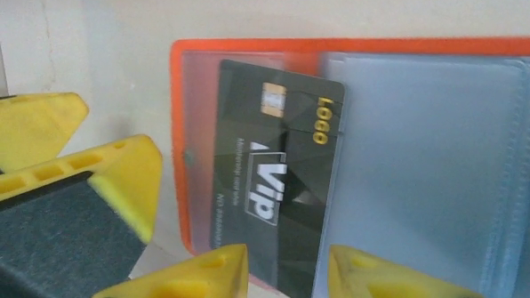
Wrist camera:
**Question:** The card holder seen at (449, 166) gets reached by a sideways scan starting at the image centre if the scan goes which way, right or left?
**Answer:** right

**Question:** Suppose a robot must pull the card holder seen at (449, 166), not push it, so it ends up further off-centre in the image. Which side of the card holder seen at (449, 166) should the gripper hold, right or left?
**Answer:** right

